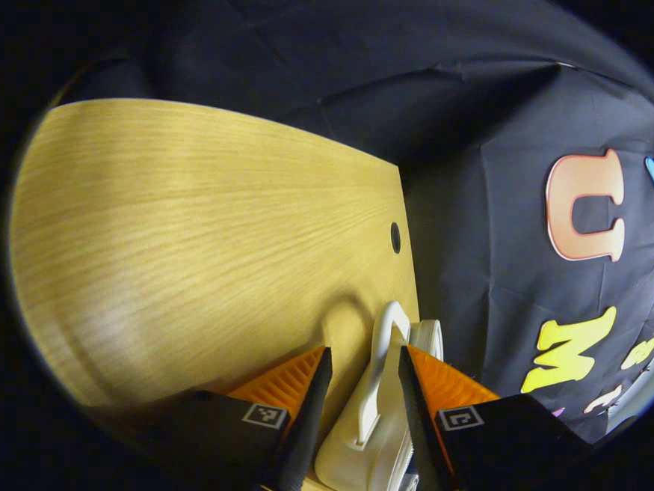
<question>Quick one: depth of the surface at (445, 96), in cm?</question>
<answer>It's about 37.5cm away.</answer>
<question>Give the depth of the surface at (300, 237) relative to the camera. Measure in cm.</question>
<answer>Its depth is about 15.1cm.</answer>
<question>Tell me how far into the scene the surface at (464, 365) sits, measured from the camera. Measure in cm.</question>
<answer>The camera is 50.0cm from the surface at (464, 365).</answer>
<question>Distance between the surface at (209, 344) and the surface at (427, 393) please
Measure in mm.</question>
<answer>Approximately 93mm.</answer>
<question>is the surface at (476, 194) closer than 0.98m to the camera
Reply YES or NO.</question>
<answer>YES</answer>
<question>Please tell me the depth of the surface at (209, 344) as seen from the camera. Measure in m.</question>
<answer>Its depth is about 0.082m.</answer>
